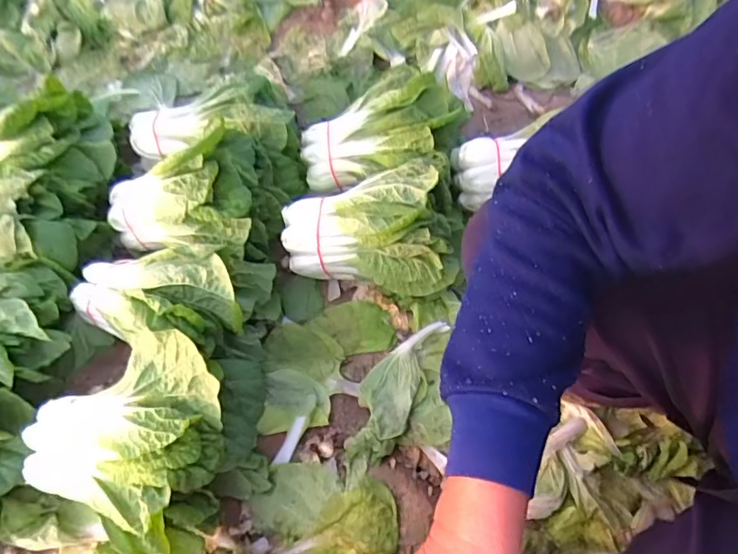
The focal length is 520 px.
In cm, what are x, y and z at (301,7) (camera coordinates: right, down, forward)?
(-14.4, -57.3, 111.6)

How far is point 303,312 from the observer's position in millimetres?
816

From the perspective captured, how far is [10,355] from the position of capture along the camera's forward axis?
0.70 m

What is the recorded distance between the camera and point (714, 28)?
274mm

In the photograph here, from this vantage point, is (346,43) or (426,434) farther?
(346,43)

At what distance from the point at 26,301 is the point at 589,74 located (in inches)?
40.30

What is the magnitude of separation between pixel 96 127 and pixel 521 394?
2.896 ft

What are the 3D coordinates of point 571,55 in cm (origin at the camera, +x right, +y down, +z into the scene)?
(39.3, -42.9, 101.7)

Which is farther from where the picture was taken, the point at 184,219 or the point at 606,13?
the point at 606,13

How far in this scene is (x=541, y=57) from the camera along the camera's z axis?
1.01 metres

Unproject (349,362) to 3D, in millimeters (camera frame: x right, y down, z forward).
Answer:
(-28, 125, 767)

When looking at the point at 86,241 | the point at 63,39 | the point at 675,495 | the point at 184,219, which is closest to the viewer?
the point at 675,495

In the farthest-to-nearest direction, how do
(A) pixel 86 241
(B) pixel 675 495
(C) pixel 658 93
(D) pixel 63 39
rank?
(D) pixel 63 39 → (A) pixel 86 241 → (B) pixel 675 495 → (C) pixel 658 93

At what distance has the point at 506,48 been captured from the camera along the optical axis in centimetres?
100.7

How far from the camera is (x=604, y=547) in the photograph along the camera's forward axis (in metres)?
0.61

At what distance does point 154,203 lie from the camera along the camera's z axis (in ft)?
2.56

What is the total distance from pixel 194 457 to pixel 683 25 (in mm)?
1116

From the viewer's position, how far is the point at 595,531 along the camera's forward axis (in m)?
0.62

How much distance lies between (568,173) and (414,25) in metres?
0.84

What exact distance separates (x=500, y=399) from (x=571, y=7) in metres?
0.99

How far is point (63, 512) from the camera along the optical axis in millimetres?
683

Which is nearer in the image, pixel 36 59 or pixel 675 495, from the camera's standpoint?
pixel 675 495

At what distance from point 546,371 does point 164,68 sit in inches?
43.95
